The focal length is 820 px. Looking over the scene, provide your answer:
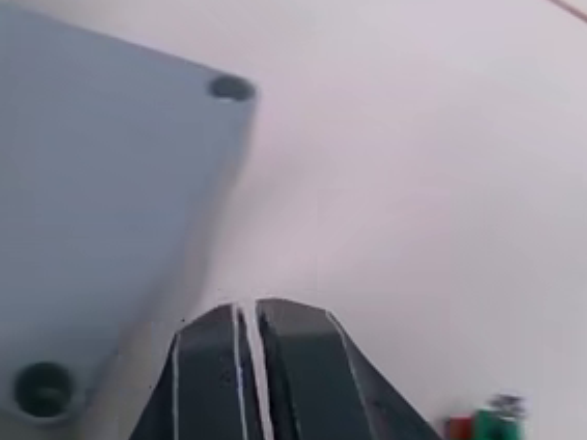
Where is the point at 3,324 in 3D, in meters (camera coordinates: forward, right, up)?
(0.094, -0.035, -0.013)

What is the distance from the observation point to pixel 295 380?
81mm

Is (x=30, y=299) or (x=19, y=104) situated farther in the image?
(x=19, y=104)

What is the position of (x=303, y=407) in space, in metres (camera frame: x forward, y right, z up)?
(0.076, 0.001, -0.018)

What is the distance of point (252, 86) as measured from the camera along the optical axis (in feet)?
0.471

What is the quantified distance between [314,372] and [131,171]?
5.2 cm

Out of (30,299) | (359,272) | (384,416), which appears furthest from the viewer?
(359,272)

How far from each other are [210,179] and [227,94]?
2.5cm

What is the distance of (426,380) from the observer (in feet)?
0.526

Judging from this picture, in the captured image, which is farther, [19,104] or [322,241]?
[322,241]

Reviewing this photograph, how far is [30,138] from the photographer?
0.395 feet

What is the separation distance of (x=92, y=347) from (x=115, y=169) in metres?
0.034

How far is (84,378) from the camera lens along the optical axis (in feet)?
0.301

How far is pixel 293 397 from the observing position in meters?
0.078

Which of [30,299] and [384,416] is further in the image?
[30,299]

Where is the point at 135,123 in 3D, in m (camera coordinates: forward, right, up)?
(0.130, -0.025, 0.015)

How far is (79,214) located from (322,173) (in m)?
0.096

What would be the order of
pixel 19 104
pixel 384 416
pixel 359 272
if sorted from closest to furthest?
1. pixel 384 416
2. pixel 19 104
3. pixel 359 272

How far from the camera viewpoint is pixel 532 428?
6.26 inches

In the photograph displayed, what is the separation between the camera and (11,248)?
10.4 centimetres

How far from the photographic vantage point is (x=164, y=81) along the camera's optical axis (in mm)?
140

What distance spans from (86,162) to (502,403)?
0.089 metres
